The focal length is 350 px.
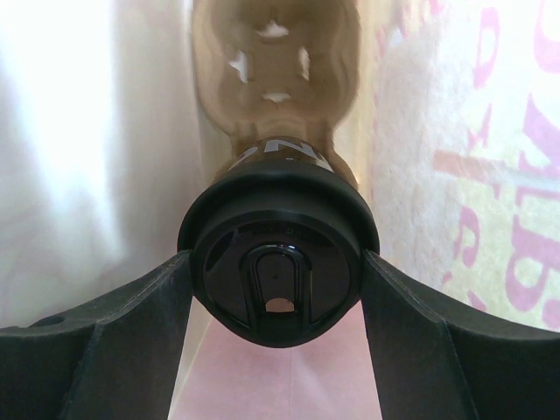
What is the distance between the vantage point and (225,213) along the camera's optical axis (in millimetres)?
127

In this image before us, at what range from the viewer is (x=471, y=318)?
0.255 feet

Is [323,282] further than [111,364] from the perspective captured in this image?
Yes

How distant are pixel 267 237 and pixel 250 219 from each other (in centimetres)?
1.2

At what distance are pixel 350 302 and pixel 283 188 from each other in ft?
0.18

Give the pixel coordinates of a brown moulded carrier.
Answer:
(276, 61)

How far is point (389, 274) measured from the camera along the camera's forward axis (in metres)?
0.11

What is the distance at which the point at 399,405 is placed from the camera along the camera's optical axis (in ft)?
0.32

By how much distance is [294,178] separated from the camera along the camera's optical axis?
13.1 cm

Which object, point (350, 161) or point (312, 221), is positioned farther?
point (350, 161)

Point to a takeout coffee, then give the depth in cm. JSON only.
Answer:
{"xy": [278, 278], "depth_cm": 13.9}

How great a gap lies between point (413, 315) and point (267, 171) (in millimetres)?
73

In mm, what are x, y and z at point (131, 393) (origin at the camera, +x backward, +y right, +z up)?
(-84, -37, -44)

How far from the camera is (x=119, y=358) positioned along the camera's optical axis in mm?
78

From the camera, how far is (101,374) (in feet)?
0.23

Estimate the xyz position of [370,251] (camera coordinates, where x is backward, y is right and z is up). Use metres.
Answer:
(-0.140, 0.037, -0.015)

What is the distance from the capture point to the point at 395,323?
0.10m

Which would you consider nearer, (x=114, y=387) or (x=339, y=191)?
(x=114, y=387)
